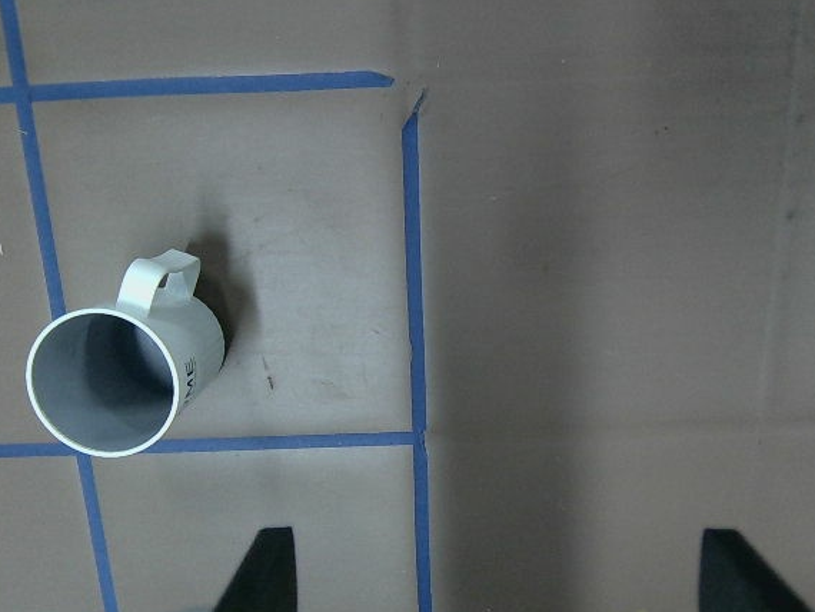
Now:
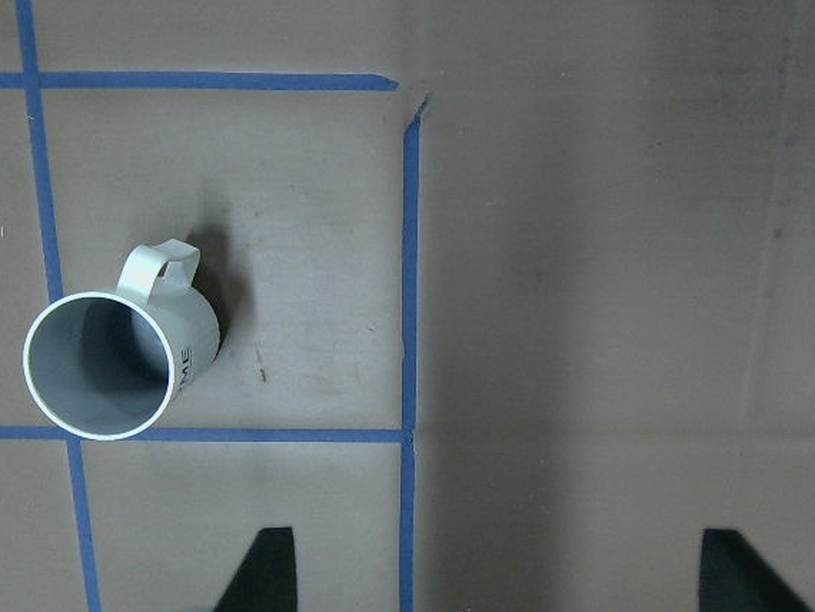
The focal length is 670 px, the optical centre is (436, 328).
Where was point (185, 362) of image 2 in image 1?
[189, 374]
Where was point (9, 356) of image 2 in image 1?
[12, 376]
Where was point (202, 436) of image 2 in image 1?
[212, 446]
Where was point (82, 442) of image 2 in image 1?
[91, 458]
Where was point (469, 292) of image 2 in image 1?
[476, 289]
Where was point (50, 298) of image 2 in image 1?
[52, 315]
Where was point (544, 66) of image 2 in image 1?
[542, 54]
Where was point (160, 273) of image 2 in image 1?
[161, 285]
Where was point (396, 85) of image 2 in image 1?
[392, 80]
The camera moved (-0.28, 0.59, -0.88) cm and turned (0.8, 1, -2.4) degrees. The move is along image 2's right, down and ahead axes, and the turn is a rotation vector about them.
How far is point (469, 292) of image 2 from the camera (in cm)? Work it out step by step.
In image 1: (476, 289)
Lens distortion: small
With the camera's turn undone = (476, 289) rotated by (-0.8, -1, 2.4) degrees = (466, 300)
Parallax in y = 300 - 292 = 8 px, too small to triangulate
Estimated depth: about 45.3 cm
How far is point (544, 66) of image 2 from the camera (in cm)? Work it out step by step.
In image 1: (542, 54)
Lens distortion: small
With the camera's turn undone = (542, 54) rotated by (-0.8, -1, 2.4) degrees = (541, 70)
Parallax in y = 70 - 66 = 4 px, too small to triangulate
Estimated depth: about 41.8 cm
